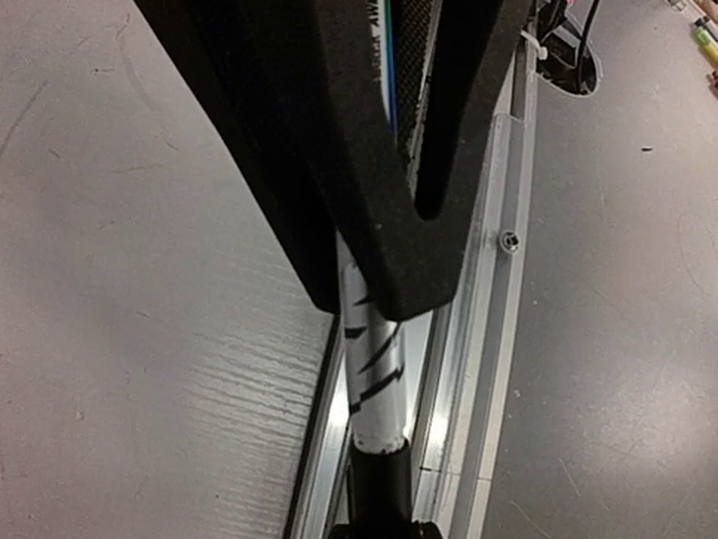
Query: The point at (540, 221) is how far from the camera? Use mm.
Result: 275mm
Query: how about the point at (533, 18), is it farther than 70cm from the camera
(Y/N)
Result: N
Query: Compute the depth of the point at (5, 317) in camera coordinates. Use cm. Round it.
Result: 17cm
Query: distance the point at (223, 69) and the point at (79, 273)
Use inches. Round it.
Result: 6in
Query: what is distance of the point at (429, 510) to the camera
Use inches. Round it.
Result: 8in
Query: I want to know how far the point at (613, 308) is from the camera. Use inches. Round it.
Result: 11in
